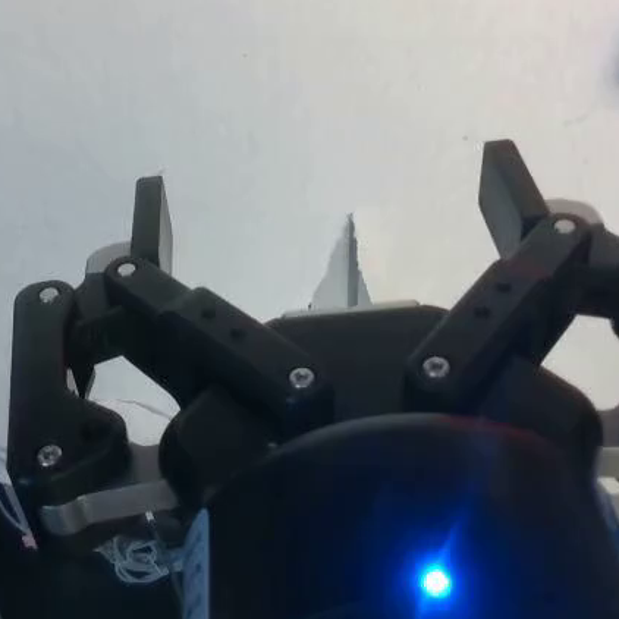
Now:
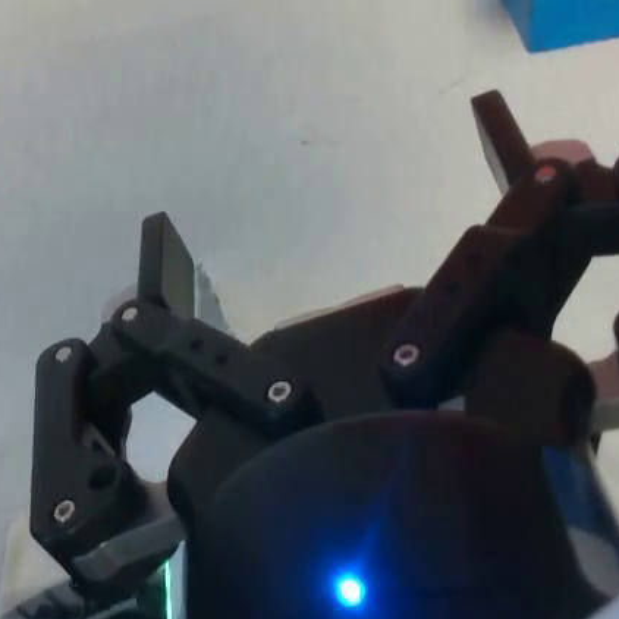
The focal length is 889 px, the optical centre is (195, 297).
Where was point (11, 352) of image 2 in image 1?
[175, 259]
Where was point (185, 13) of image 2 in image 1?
[427, 32]
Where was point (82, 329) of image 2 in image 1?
[240, 250]
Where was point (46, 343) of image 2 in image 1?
[206, 257]
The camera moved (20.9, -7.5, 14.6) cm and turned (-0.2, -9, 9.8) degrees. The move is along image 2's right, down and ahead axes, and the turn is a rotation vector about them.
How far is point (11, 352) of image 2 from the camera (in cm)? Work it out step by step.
Same point in image 1: (175, 259)
Lens distortion: small
With the camera's turn undone = (175, 259) rotated by (0.2, 9, -9.8) degrees = (308, 248)
Parallax in x = 308 − 11 = 297 px
Pixels from centre = 308 − 195 = 113 px
Depth = (focal length × move right − pixels from centre × move ahead) ÷ parallax = (889 × 20.9 − 113 × 14.6) ÷ 297 = (18580.1 − 1649.8) ÷ 297 = 16930.3 ÷ 297 = 57.0 cm
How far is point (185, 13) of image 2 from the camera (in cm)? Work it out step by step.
Same point in image 1: (427, 32)
Lens distortion: small
With the camera's turn undone = (427, 32) rotated by (0.2, 9, -9.8) degrees = (531, -35)
Parallax in x = 531 − 185 = 346 px
Pixels from centre = 531 − 195 = 336 px
Depth = (focal length × move right − pixels from centre × move ahead) ÷ parallax = (889 × 20.9 − 336 × 14.6) ÷ 346 = (18580.1 − 4905.6) ÷ 346 = 13674.5 ÷ 346 = 39.5 cm
